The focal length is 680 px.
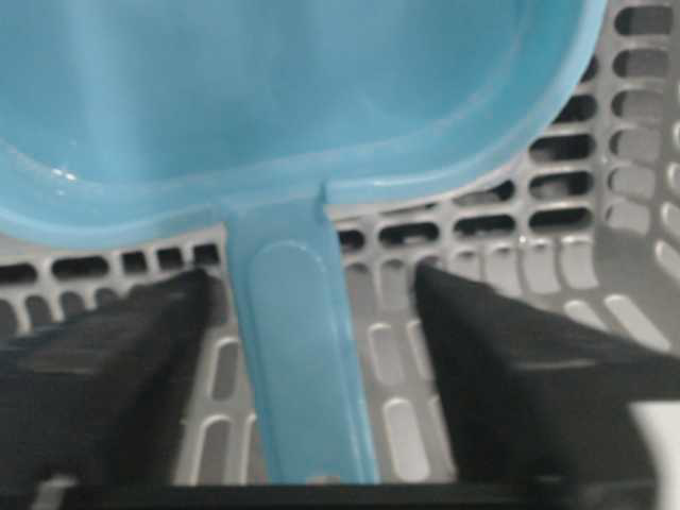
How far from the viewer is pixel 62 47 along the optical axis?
157mm

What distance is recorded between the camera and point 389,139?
0.167 metres

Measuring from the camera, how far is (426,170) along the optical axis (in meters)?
0.147

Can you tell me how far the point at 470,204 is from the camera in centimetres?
26.4

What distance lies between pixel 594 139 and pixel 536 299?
6.4 centimetres

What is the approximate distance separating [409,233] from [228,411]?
0.323 ft

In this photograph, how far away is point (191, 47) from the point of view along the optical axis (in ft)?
0.524

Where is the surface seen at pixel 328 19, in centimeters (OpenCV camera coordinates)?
(0.0, -5.5, 15.9)

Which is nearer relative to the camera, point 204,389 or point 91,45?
point 91,45

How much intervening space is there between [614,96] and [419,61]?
121 millimetres

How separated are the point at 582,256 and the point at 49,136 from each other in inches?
7.95

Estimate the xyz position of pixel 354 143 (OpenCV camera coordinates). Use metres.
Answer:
(0.007, -0.027, 0.168)

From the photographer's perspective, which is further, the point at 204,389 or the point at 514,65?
the point at 204,389

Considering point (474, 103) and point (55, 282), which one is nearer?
point (474, 103)

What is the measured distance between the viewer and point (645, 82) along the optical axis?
241 millimetres

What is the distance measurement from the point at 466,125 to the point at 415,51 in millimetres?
22

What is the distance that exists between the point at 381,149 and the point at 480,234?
4.55 inches

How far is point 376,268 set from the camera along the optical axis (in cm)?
27.2

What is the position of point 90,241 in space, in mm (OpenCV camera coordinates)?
(-50, -2, 143)

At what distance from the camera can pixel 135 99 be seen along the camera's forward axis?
163 mm

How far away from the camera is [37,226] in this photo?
5.54 inches
